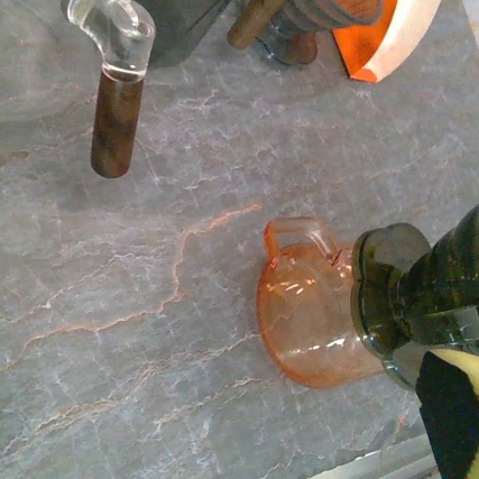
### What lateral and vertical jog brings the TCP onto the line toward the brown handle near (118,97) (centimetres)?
Left 3.8cm, then up 3.1cm.

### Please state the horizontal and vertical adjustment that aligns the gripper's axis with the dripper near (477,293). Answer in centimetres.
Right 11.5cm, then down 3.8cm.

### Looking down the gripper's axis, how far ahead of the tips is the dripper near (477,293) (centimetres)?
About 8.1cm.

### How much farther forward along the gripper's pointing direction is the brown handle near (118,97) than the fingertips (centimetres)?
About 13.7cm.

